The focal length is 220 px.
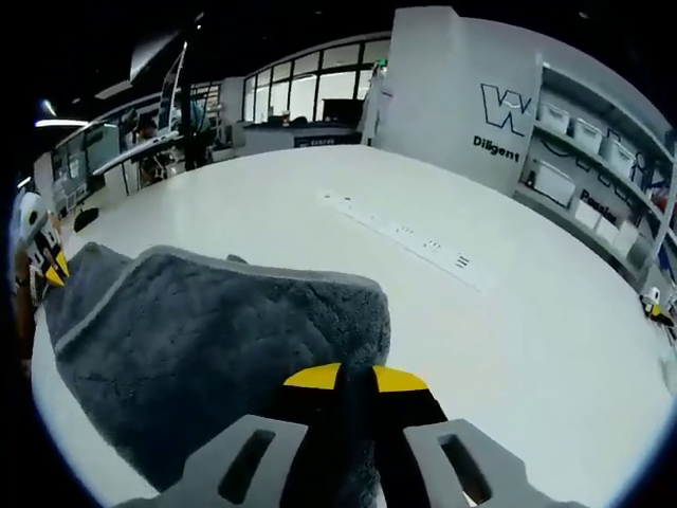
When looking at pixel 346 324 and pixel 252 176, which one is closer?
pixel 346 324

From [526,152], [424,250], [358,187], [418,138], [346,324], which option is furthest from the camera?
[418,138]

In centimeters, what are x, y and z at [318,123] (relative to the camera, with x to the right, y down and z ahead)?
(-35.9, -160.6, 217.6)

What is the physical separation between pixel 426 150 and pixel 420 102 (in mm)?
580

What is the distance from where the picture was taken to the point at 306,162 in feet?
1.82

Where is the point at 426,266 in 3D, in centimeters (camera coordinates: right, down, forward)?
(8.2, 0.3, 23.0)

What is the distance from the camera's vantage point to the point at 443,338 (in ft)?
0.51

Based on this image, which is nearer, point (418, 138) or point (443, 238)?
point (443, 238)

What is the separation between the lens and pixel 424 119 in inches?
77.05

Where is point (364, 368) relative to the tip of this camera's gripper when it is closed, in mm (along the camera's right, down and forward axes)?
(-4, 2, -16)

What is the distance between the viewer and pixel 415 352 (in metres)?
0.14

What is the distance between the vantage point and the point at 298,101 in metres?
3.64

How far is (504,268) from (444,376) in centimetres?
19.4

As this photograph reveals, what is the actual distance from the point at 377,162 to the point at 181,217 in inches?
22.09

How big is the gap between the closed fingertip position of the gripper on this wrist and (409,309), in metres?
0.07

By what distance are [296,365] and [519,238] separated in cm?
43.2

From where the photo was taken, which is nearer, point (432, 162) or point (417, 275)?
point (417, 275)

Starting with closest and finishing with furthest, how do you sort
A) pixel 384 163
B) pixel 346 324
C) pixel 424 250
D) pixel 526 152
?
pixel 346 324
pixel 424 250
pixel 384 163
pixel 526 152

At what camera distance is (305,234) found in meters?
0.26

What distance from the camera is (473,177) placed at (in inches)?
77.73

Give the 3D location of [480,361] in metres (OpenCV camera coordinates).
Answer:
(0.100, 0.075, 0.139)

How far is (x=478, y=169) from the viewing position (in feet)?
6.25

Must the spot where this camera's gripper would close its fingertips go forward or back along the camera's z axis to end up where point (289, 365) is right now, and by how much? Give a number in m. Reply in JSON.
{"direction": "back", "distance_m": 0.023}

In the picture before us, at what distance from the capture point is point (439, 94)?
5.667ft

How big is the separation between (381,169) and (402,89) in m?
2.20

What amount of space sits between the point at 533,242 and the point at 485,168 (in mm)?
2050

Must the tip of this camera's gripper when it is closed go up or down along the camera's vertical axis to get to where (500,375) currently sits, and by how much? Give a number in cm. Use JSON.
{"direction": "down", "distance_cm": 3.1}
